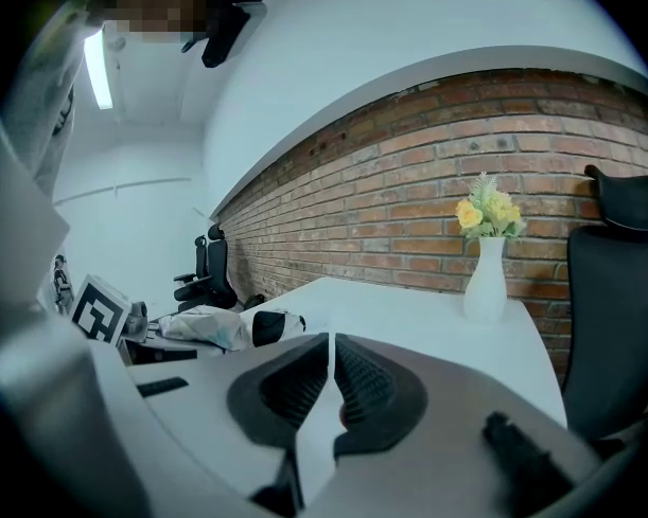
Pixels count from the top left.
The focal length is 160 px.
Let me know the depth of the spot at (462,336). (in centimetres)
25.5
Let me know the depth of the spot at (332,297). (in centimetres)
57.5
So is the spot at (190,255) further from the camera than 94 centimetres, would you say?
yes
